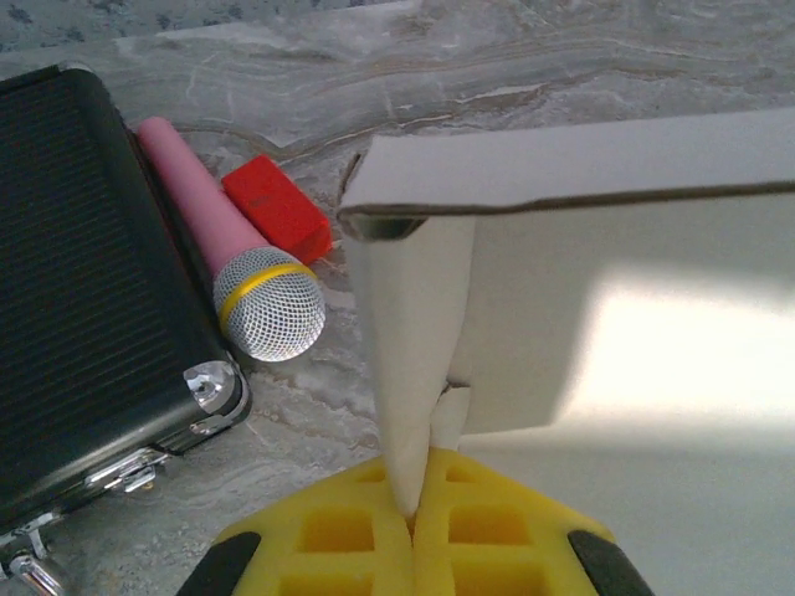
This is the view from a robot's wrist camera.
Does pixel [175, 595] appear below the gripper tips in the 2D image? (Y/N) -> Y.
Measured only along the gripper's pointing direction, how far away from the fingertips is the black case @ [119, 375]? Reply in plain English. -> Along where the gripper points, the separation between its tips and the black case @ [119, 375] is 8.4 centimeters.
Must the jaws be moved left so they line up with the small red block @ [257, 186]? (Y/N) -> Y
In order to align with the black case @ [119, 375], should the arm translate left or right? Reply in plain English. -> The side of the gripper that the black case @ [119, 375] is on is the left.
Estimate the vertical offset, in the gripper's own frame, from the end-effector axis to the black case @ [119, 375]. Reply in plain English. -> In the gripper's own frame, the vertical correction needed to align with the black case @ [119, 375] is 3.5 centimeters down.
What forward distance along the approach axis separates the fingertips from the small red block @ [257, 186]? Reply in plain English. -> The remaining forward travel before the fingers are even with the small red block @ [257, 186] is 19.7 centimeters.
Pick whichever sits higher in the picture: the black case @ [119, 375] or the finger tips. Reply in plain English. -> The black case @ [119, 375] is higher in the picture.
